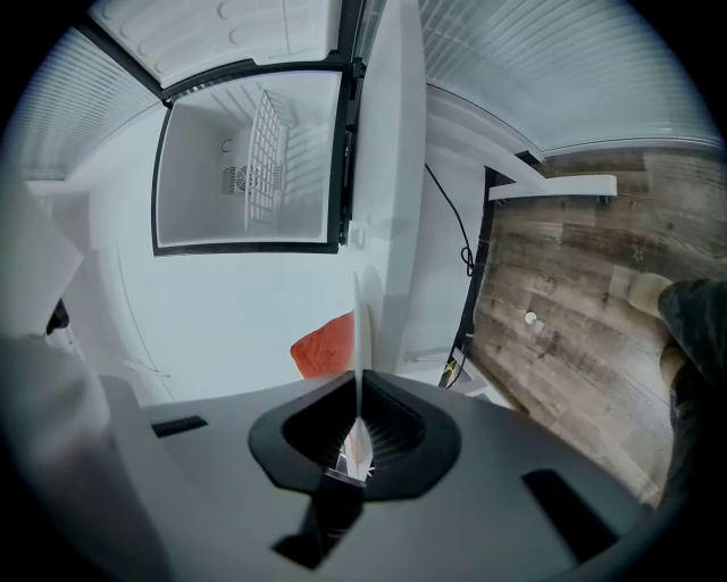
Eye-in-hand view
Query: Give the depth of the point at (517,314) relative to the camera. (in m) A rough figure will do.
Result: 0.62 meters
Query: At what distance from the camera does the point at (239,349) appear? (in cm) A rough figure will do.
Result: 74 centimeters
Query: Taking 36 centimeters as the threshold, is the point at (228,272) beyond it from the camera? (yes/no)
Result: yes
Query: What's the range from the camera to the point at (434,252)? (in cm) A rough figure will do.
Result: 68 centimeters
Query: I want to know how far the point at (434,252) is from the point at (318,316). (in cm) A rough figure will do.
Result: 57 centimeters
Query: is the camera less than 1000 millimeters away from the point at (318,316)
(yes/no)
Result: yes
